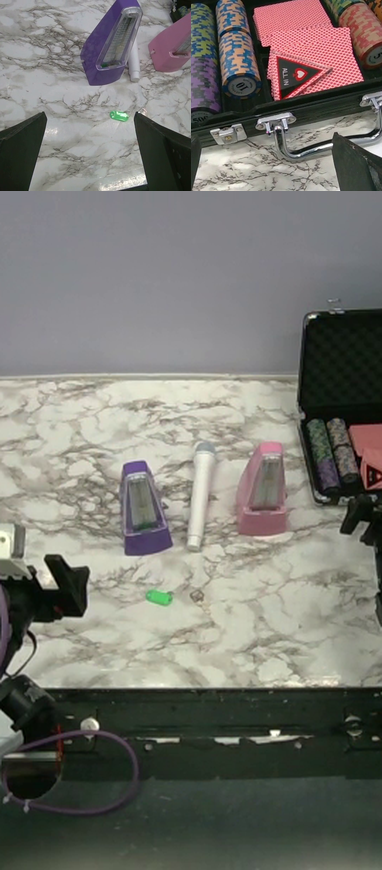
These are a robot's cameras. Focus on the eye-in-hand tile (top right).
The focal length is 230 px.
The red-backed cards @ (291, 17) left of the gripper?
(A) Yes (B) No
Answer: B
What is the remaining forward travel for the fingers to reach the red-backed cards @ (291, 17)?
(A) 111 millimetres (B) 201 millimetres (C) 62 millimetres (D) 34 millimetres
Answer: B
